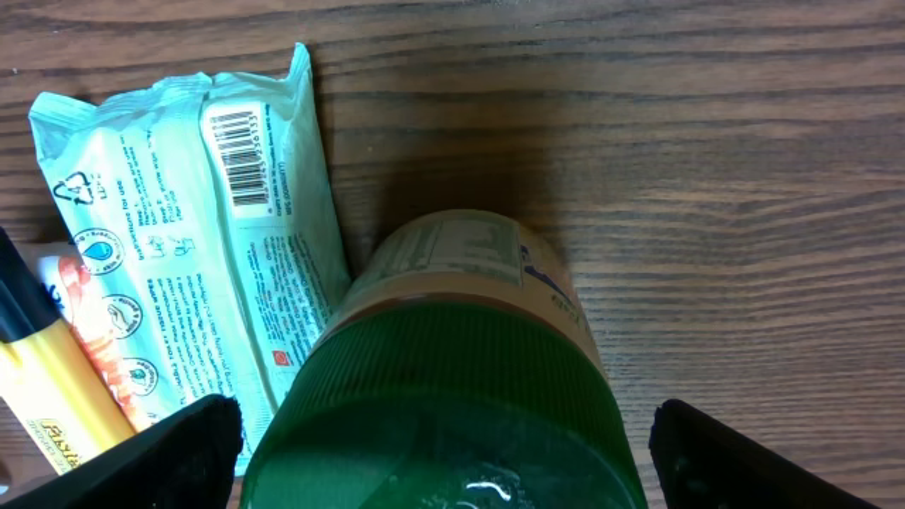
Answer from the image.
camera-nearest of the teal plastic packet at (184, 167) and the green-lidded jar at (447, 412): The green-lidded jar.
